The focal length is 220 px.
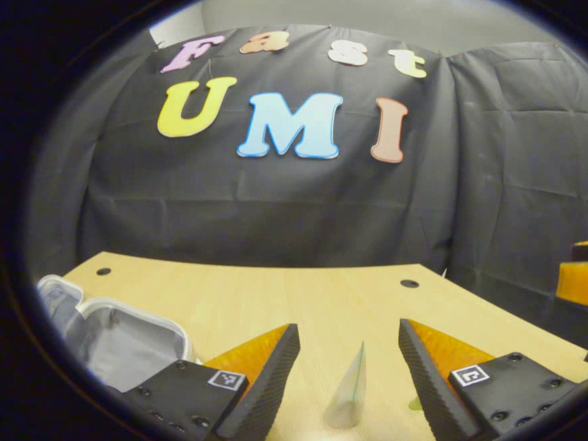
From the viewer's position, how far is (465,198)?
0.719m

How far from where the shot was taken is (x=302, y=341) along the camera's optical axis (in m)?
0.310

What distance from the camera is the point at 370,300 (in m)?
0.447

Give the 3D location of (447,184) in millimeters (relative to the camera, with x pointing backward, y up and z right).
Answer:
(-773, 199, 681)

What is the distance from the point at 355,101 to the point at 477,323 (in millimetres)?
963

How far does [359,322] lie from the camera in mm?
362

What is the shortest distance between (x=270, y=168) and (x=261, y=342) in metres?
0.746

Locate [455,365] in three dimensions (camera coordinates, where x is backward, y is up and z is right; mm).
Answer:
(-54, -76, 67)

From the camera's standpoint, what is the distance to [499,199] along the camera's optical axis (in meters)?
0.550

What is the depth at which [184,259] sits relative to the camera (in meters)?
0.822

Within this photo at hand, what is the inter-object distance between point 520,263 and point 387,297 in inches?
27.94

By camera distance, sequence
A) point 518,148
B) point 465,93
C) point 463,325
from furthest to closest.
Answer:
point 465,93
point 518,148
point 463,325

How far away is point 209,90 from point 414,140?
958mm

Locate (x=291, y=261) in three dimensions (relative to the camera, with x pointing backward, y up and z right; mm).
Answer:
(-836, -182, -12)

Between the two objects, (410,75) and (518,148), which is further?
(410,75)

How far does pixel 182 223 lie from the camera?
2.659 ft

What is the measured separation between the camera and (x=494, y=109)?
1.697 ft

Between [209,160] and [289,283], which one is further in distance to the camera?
[209,160]

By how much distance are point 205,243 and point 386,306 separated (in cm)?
70.4

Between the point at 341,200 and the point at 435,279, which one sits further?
the point at 341,200

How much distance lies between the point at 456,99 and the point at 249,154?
105.4 cm

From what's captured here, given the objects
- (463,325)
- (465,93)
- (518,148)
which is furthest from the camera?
(465,93)

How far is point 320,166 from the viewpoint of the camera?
0.780 meters
